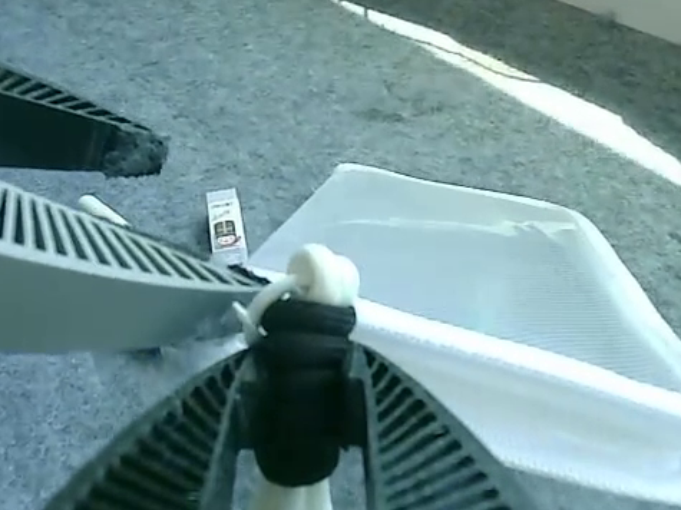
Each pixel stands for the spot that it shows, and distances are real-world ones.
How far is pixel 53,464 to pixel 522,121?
around 32.0 centimeters
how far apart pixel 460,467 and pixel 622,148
around 34.4 centimeters
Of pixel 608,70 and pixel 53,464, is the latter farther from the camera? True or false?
false
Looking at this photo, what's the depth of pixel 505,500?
around 8.6 centimeters
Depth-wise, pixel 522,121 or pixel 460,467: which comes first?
pixel 460,467
